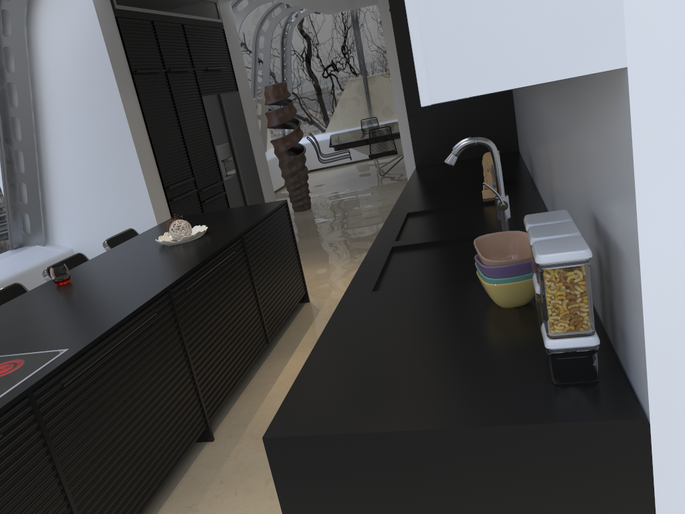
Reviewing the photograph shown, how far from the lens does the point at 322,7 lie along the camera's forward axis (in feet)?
31.7

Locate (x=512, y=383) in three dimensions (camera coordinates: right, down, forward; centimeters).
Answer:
(39, 29, 138)

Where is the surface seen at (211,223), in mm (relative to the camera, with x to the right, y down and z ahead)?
(-937, -241, 4231)

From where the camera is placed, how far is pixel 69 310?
273 centimetres

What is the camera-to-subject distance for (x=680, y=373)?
44.5 inches

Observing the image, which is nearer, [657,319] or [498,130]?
[657,319]

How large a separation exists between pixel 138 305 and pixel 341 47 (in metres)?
10.7

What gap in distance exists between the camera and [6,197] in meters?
5.52

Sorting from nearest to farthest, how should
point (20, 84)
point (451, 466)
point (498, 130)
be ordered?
point (451, 466) < point (498, 130) < point (20, 84)

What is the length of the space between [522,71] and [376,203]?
7.18 metres

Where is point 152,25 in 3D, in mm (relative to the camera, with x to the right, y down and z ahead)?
(-1830, -2229, 5704)

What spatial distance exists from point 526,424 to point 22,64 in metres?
5.41

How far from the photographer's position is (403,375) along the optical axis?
59.7 inches

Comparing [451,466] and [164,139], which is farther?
[164,139]

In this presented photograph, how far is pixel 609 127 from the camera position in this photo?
1184 mm

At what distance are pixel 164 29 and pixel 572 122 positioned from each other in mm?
5239

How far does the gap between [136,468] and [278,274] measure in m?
1.98

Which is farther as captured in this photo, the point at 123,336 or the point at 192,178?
the point at 192,178

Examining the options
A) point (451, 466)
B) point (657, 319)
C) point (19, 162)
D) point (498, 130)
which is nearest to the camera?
point (657, 319)

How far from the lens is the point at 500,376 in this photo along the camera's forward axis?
142cm

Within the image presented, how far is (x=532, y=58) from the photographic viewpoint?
1004 millimetres

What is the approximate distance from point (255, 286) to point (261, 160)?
4396 mm

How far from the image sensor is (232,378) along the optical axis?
335 cm
